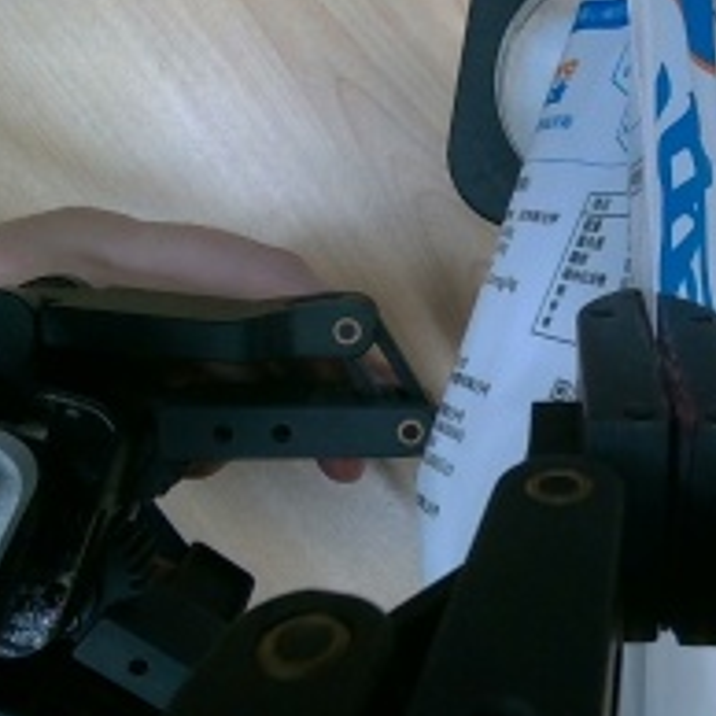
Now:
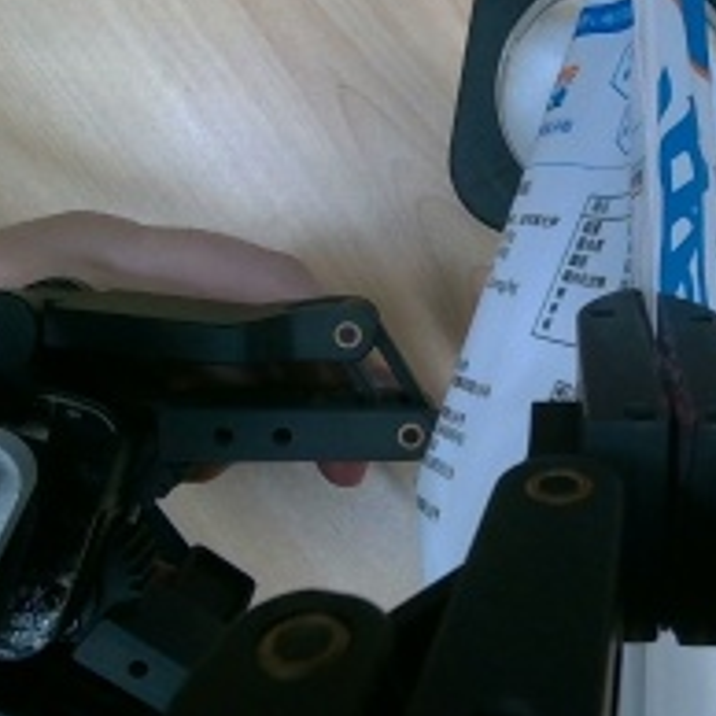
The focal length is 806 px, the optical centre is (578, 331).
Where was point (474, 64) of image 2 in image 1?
[472, 55]
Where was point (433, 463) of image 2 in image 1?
[432, 459]
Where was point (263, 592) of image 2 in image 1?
[263, 591]
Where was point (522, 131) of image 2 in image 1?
[521, 124]
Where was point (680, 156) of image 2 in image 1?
[681, 153]
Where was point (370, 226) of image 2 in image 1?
[369, 222]
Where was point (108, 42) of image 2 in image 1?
[103, 35]
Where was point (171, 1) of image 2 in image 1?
out of view
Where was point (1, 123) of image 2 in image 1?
out of view
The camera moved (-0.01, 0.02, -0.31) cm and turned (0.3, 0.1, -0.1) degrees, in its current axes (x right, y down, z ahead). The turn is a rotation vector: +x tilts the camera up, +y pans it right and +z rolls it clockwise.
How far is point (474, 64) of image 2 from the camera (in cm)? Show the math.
Same point in image 1: (472, 55)
Lens distortion: small
Without the rotation = (472, 55) rotated by (-0.3, -0.1, 0.1) degrees = (471, 59)
Shift in y = 59 − 64 = -5 px, too small to triangulate
Depth ≈ 18.4 cm
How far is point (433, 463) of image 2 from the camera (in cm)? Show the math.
Same point in image 1: (432, 459)
Lens distortion: small
Without the rotation = (432, 459) rotated by (-0.3, -0.1, 0.1) degrees = (430, 463)
Shift in x = 430 − 433 = -3 px, too small to triangulate
Depth ≈ 15.7 cm
